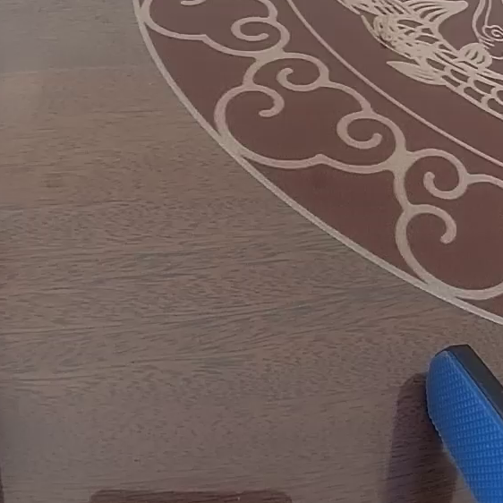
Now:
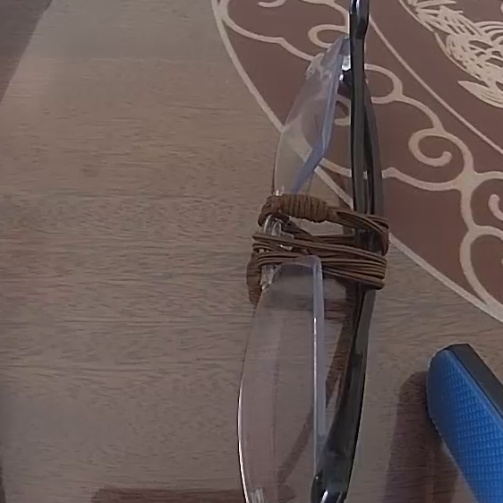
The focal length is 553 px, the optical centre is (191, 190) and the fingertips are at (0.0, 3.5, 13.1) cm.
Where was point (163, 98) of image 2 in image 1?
[87, 105]
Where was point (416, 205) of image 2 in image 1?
[346, 190]
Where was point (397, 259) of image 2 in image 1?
[329, 246]
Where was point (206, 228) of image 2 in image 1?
[134, 231]
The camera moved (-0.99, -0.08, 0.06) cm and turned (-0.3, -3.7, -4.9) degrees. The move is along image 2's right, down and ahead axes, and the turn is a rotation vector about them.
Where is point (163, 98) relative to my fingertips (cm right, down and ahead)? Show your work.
Same point in image 1: (87, 105)
Lens distortion: small
Corrected for the turn = (87, 105) rotated by (0.3, 3.7, 4.9) degrees = (131, 96)
Parallax in x = 131 - 163 = -32 px
Pixels from centre = 131 - 191 = -60 px
Depth = (focal length × move right - pixels from centre × move ahead) / parallax = (553 × (-0.99) - (-60) × 0.06) / (-32) = (-547.47 - (-3.6)) / (-32) = -543.87 / (-32) = 17.0 cm
Right of the camera = (x - centre x) × depth / focal length = (163 - 191) × 17.0 / 553 = -0.9 cm
Down from the camera = (y - centre y) × depth / focal length = (98 - 190) × 17.0 / 553 = -2.8 cm
Offset = (right, down, depth) - fingertips = (-0.9, -2.8, 17.0) - (0.0, 3.5, 13.1) = (-0.9, -6.3, 3.9) cm
Would the fingertips close on that exact spot? no
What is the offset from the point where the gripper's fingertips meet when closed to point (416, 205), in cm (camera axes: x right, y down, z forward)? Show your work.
Same point in image 1: (346, 190)
Lens distortion: too large to triangulate
Depth by eye ≈ 13.9 cm
Right of the camera ≈ 6.0 cm
Down from the camera ≈ 0.4 cm
Offset = (right, down, depth) - fingertips = (6.0, 0.4, 13.9) - (0.0, 3.5, 13.1) = (6.0, -3.1, 0.8) cm
Would the fingertips close on that exact spot? no
